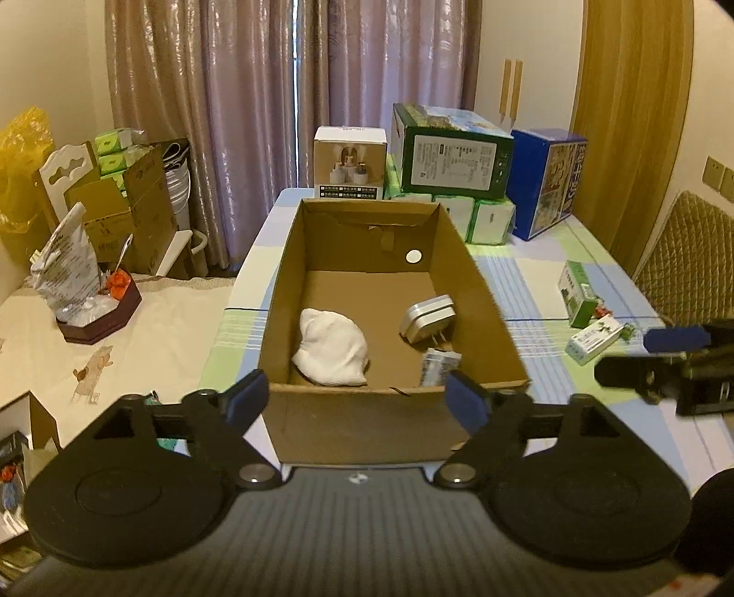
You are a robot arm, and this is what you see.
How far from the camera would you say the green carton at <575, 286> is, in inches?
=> Around 18.8 in.
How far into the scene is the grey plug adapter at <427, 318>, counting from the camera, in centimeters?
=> Around 40.6 cm.
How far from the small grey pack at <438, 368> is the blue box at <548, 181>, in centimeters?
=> Around 49.3 cm.
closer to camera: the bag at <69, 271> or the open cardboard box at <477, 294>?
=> The open cardboard box.
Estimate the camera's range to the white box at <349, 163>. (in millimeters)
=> Around 599 mm.
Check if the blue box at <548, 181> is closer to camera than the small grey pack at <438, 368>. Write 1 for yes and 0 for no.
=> 0
